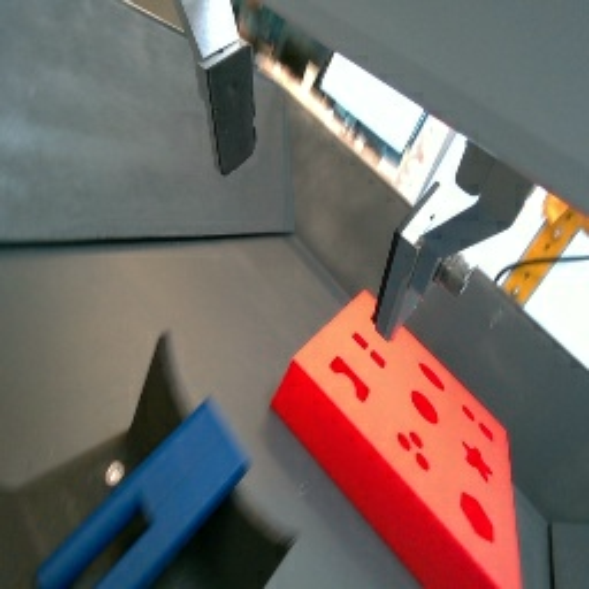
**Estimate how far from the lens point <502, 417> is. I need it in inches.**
about 19.7 inches

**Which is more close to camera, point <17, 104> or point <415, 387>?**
point <17, 104>

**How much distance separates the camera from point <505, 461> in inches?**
about 16.1 inches

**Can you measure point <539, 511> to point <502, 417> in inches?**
about 3.8 inches

